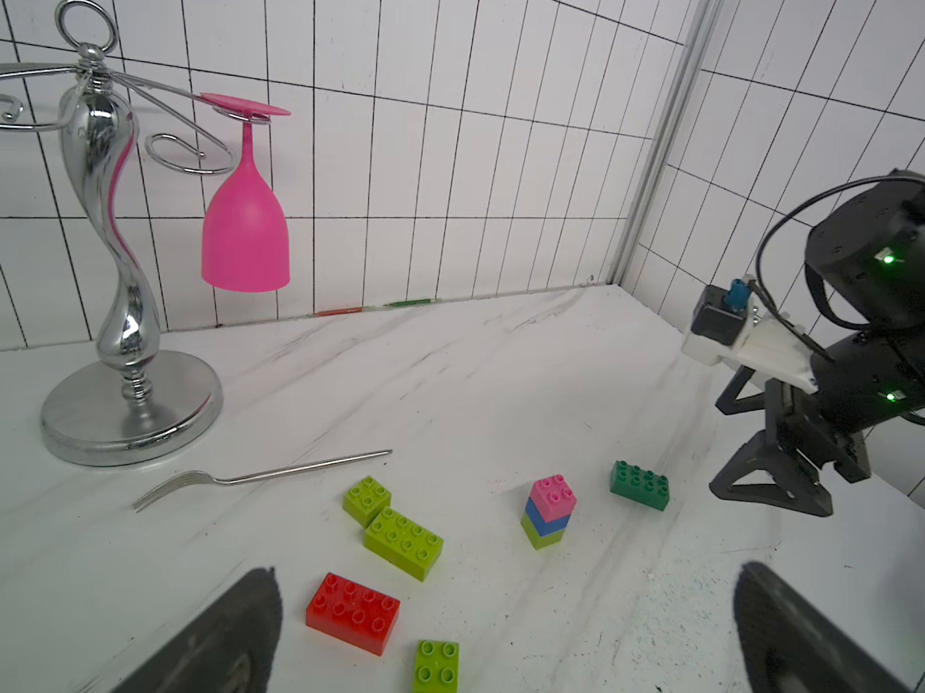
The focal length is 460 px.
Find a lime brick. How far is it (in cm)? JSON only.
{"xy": [399, 538], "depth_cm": 39.9}
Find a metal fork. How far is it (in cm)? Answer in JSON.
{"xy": [196, 476], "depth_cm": 41.5}
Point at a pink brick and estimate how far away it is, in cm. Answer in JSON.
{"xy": [552, 496], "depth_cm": 42.7}
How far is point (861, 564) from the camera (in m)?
0.518
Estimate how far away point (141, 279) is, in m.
0.424
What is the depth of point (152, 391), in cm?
46.1
